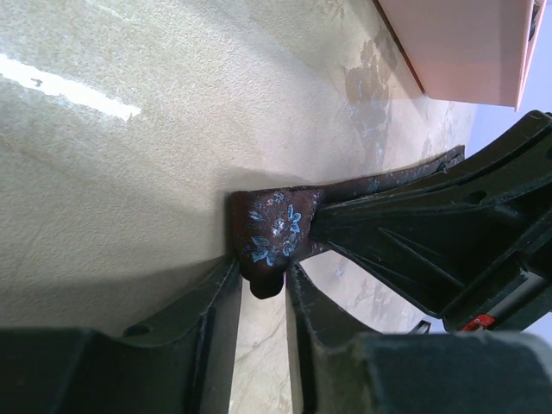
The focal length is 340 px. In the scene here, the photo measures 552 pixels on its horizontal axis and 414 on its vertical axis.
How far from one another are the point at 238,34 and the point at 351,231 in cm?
10.5

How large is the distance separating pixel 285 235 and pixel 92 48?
95 mm

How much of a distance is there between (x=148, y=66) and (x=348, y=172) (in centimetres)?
16.1

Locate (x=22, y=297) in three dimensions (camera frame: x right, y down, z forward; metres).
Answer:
(-0.066, 0.022, 0.085)

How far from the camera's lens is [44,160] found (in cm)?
8.3

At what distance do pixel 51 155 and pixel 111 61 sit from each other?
3.0 centimetres

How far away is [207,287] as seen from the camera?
0.11 meters

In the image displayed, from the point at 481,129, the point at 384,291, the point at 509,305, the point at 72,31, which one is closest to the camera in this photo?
the point at 72,31

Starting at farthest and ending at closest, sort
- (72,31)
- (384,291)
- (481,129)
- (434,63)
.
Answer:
(481,129) → (384,291) → (434,63) → (72,31)

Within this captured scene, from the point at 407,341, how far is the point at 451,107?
536 mm

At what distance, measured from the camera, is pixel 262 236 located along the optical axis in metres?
0.14

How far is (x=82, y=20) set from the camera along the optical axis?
0.08 m

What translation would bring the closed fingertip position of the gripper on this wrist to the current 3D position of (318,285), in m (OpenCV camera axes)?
(0.034, 0.029, 0.087)

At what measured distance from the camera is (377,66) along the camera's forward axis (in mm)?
238

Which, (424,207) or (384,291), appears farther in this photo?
(384,291)

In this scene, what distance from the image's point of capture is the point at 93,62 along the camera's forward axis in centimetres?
8.7

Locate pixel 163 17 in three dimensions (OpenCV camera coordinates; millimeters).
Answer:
(-36, -58, 101)

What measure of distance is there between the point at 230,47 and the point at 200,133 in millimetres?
34

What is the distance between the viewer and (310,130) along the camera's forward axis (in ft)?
0.60

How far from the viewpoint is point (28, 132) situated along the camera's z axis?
7.9cm

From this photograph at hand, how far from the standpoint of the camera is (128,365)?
4.4 cm

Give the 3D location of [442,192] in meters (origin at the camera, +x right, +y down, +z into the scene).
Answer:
(0.075, -0.008, 0.157)

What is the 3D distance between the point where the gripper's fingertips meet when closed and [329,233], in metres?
0.05

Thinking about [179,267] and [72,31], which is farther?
[179,267]

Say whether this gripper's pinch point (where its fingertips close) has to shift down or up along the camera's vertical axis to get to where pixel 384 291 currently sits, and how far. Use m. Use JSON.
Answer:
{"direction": "down", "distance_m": 0.070}

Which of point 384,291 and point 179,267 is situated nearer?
point 179,267

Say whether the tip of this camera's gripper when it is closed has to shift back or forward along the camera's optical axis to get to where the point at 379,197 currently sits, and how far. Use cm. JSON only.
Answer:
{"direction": "forward", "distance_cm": 2.6}
